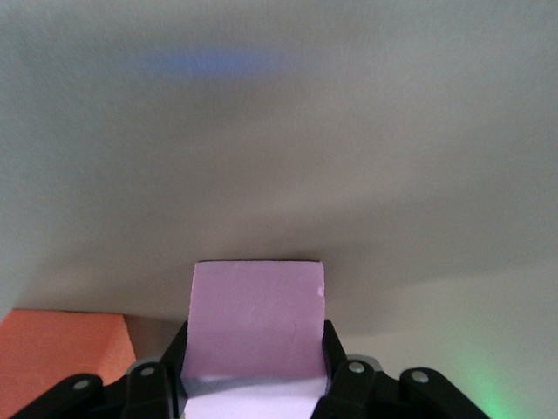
proximity winner the spot at [433, 166] vs the spot at [90, 382] = spot at [90, 382]
the orange block seen at [60, 358] observed depth (centimetres) = 17
distance camera to the spot at [415, 357] (centimetres) = 22
the spot at [173, 229] z distance from camera (centimetres) = 15
depth reading for the spot at [225, 132] (centimetres) = 13
the spot at [433, 166]–the spot at [225, 132] distance (centimetres) = 8
